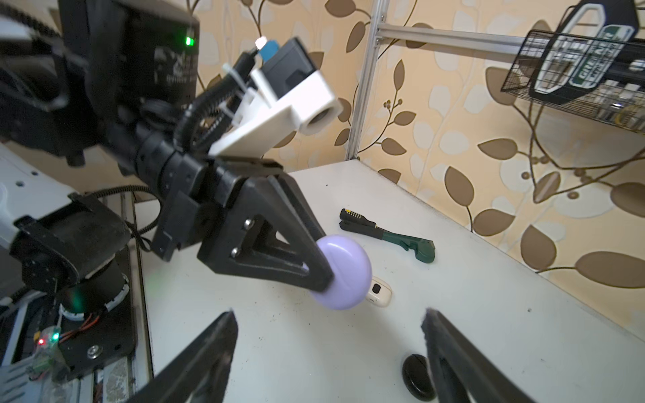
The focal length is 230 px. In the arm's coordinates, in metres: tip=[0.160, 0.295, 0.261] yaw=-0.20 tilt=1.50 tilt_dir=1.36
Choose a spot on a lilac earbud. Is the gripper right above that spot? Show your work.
Lilac earbud: at (348, 259)
Spot straight below the gripper: below the image
Gap right in the image: about 0.017 m
Gap up in the image: about 0.053 m
Image right, in the arm's axes = (cos(yaw), sin(yaw)) = (cos(-0.20), sin(-0.20)) = (0.980, -0.199)
Image up, in the arm's axes = (-sin(yaw), cos(yaw)) = (0.199, 0.980)
Move = gap right * image right + gap up * image up = 0.017 * (0.980, -0.199) + 0.053 * (0.199, 0.980) = (0.027, 0.049) m
Target = tip + move = (0.160, 0.295) + (0.027, 0.049) = (0.187, 0.344) m
Distance to move = sqrt(0.027^2 + 0.049^2) = 0.056 m
Lined up (within 0.02 m)? 0.056 >= 0.02, so no
